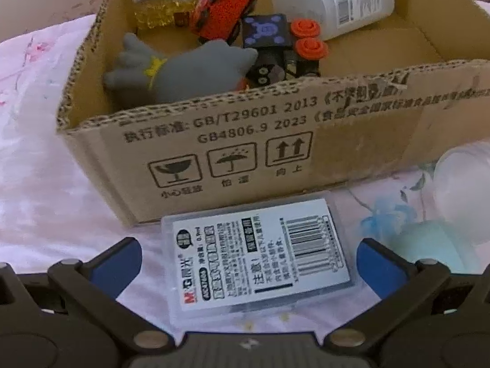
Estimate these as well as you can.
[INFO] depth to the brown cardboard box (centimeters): 14.3
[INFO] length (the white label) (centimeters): 7.8
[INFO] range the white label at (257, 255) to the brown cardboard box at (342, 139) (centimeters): 6.5
